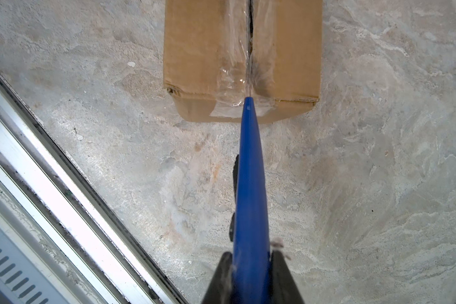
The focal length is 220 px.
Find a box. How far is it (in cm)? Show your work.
Pixel: (210, 73)
Edges: (165, 22), (322, 27)
Apparent size = sqrt((322 - 165)**2 + (27 - 22)**2) = 157 px
Physical size ~ 12.7 cm
Depth = focal length * physical size / apparent size = 220 * 12.7 / 157 = 17.8 cm
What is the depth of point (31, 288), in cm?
26.2
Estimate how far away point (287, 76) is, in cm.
17.8
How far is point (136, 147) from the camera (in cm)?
29.7
